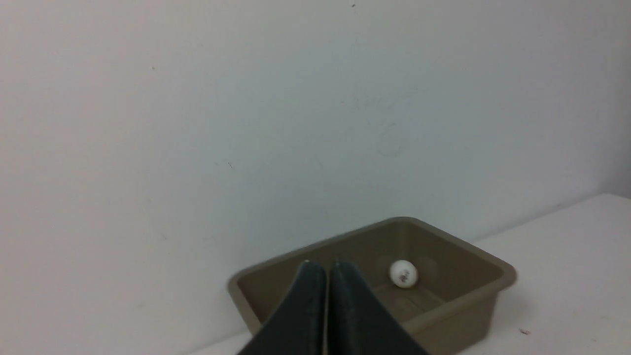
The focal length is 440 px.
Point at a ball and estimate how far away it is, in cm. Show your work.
Position in the image: (404, 274)
Opposite edges: (389, 273), (417, 273)
Size in the image = 417 - 389 = 28 px
Physical size: about 3.7 cm
Distance = focal length * physical size / size in the image = 440 * 3.7 / 28 = 58.1 cm
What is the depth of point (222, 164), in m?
0.505
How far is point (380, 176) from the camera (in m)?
0.596
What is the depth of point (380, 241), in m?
0.590
